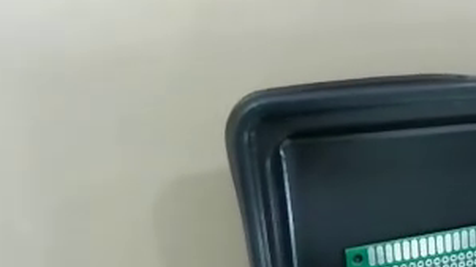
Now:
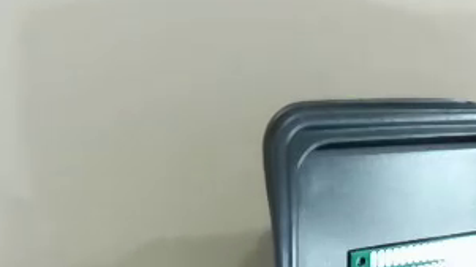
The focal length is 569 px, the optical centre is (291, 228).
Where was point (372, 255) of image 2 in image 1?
moved
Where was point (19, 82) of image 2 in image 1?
out of view
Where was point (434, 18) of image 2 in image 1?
out of view
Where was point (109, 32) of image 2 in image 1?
out of view
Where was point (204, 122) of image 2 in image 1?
out of view
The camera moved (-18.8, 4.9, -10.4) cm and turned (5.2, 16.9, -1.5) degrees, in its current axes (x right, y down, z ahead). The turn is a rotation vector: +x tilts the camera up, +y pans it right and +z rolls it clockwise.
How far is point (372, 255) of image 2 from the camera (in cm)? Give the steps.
In image 1: it moved, so can't triangulate
Depth by eye: about 15.2 cm
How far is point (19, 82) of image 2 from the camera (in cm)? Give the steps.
In image 1: out of view, so can't triangulate
Depth by eye: about 15.6 cm
